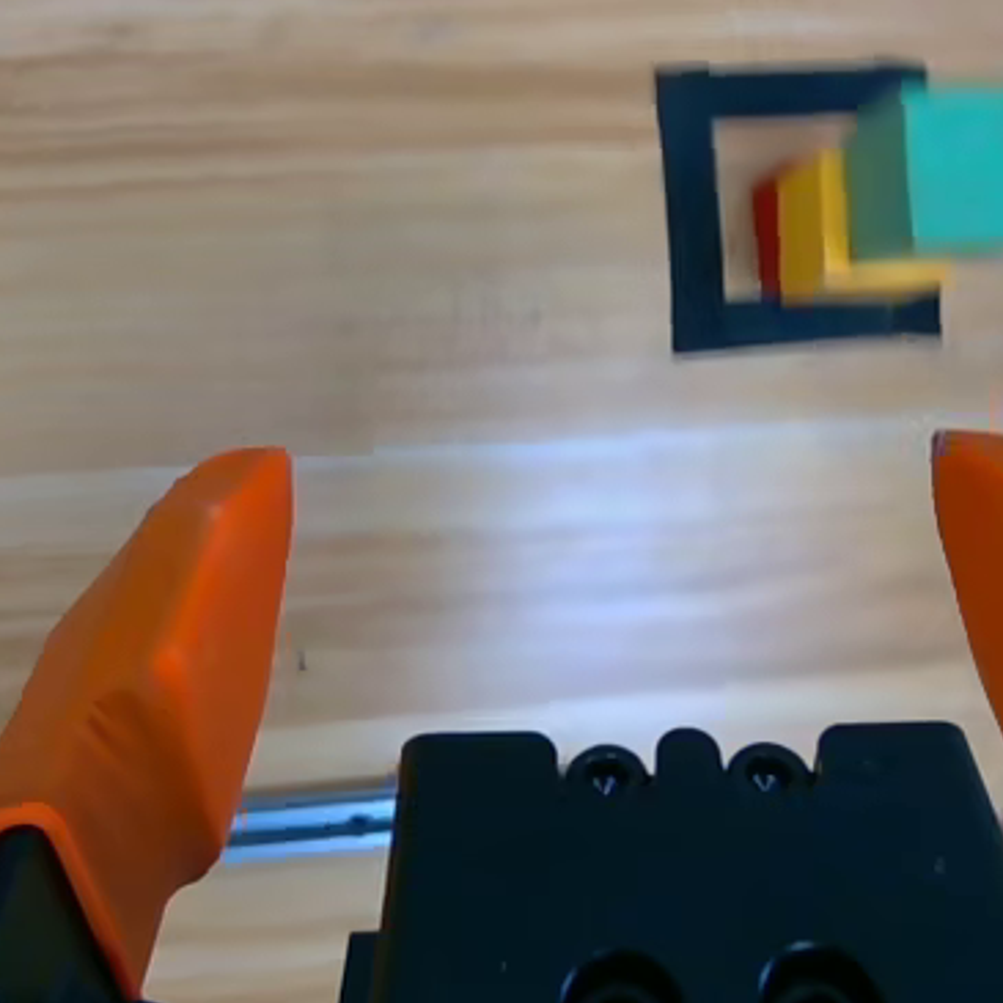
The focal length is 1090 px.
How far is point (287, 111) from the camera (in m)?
0.37
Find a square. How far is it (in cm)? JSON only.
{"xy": [693, 97], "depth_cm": 38.6}
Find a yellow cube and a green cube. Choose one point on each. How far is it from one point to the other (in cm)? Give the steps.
Yellow cube: at (814, 262), depth ≈ 33.4 cm
Green cube: at (949, 166), depth ≈ 27.7 cm
Offset in the image plane ≈ 2.6 cm
Depth offset = 33.4 − 27.7 = 5.7 cm
Distance = √(offset in the image plane² + depth offset²) = √(2.6² + 5.7²) = 6.3 cm
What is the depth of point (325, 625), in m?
0.37
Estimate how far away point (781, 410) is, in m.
0.39
